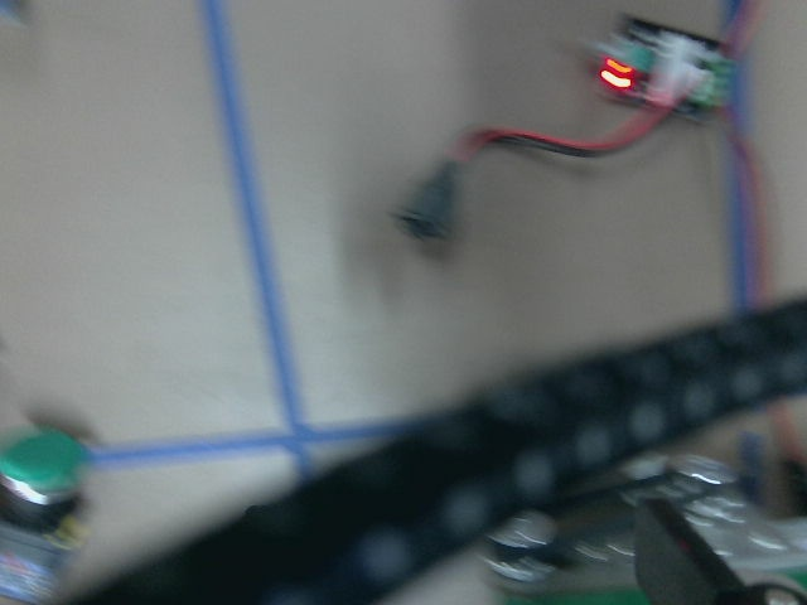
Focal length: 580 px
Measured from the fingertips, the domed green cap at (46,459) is 23.5 centimetres away.
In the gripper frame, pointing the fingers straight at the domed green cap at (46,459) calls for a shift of 19.4 centimetres left and 3.5 centimetres down.
